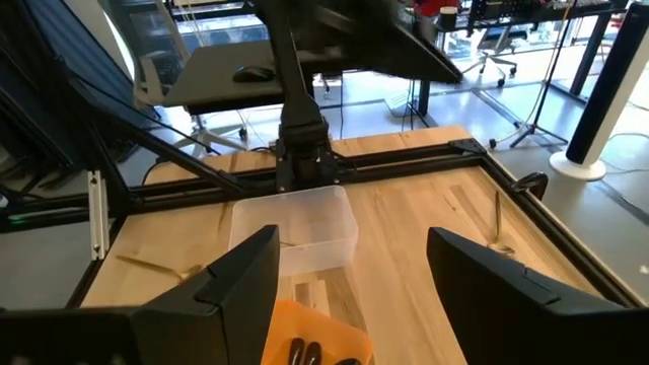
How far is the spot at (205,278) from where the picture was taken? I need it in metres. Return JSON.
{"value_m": 0.068}

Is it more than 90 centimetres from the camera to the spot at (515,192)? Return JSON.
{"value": false}

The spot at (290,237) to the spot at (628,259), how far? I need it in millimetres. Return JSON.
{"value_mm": 1735}

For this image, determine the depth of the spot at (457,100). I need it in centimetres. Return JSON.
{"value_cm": 297.0}

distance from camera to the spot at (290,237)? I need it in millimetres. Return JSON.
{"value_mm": 559}

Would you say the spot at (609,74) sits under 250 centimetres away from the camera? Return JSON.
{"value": true}

